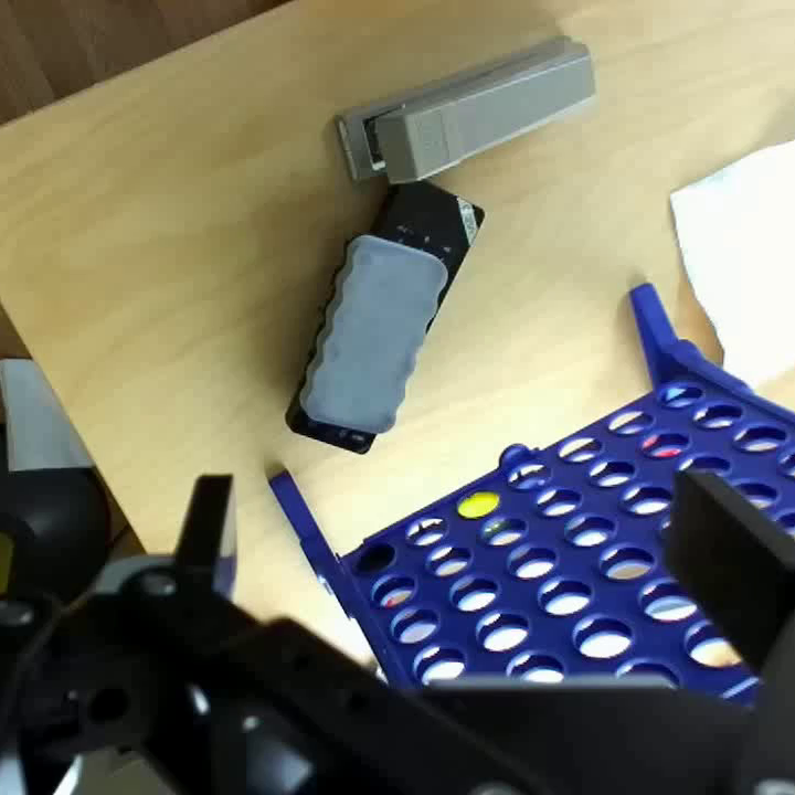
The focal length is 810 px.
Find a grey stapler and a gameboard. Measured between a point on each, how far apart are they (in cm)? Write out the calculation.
Grey stapler: at (475, 109), depth ≈ 40.2 cm
Gameboard: at (560, 552), depth ≈ 41.5 cm
Offset in the image plane ≈ 22.7 cm
Depth offset = 41.5 - 40.2 = 1.3 cm
Total distance = √(offset in the image plane² + depth offset²) = √(22.7² + 1.3²) = 22.7 cm
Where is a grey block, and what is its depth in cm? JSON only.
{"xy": [375, 332], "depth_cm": 43.9}
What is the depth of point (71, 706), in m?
0.111
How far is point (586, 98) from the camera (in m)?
0.427
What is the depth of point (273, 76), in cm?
42.2
